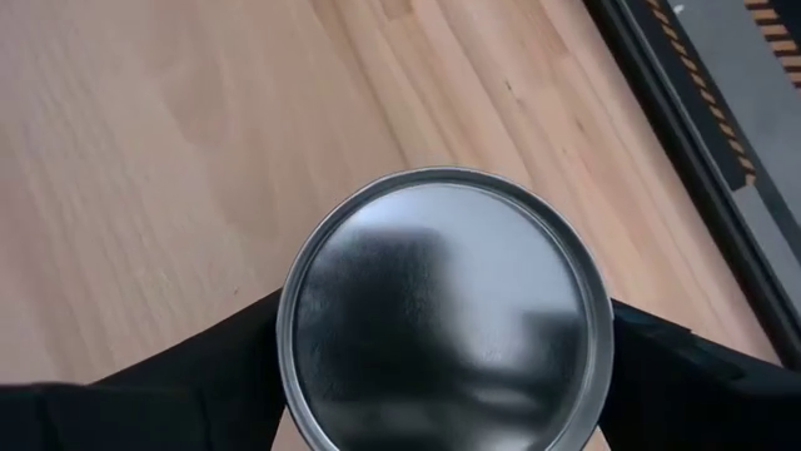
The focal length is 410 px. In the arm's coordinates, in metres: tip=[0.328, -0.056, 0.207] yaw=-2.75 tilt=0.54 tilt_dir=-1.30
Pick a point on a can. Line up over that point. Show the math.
Can: pixel (446, 312)
Spot straight below the gripper: (435, 297)
Offset right in the picture ≈ -0.002 m
Offset up in the picture ≈ -0.003 m
Picture right, in the arm's axes = (cos(yaw), sin(yaw)) = (cos(-2.75), sin(-2.75)) = (-0.924, -0.382)
Picture up, in the arm's axes = (-sin(yaw), cos(yaw)) = (0.382, -0.924)
Move = offset right × picture right + offset up × picture up = -0.002 × (-0.924, -0.382) + (-0.003) × (0.382, -0.924) = (0.001, 0.004) m
Goal = tip + move = (0.328, -0.056) + (0.001, 0.004) = (0.329, -0.052) m
Length of the move = √(0.001² + 0.004²) = 0.004 m
Lined up to begin with (within 0.02 m)? 0.004 < 0.02, so yes
